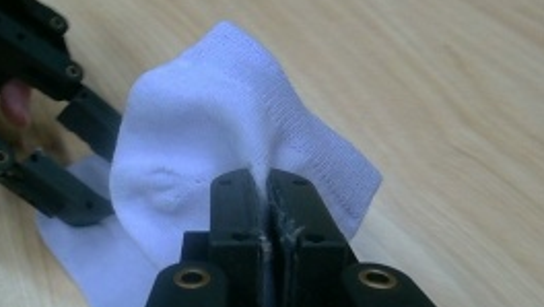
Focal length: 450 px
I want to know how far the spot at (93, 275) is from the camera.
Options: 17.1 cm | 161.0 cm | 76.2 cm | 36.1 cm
17.1 cm
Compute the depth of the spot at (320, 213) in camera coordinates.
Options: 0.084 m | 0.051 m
0.084 m
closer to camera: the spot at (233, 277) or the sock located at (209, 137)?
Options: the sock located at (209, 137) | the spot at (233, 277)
the spot at (233, 277)
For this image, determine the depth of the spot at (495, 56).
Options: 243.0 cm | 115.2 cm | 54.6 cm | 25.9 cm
25.9 cm
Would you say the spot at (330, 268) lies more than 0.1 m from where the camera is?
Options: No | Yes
No
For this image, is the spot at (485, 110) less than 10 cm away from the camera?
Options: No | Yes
No
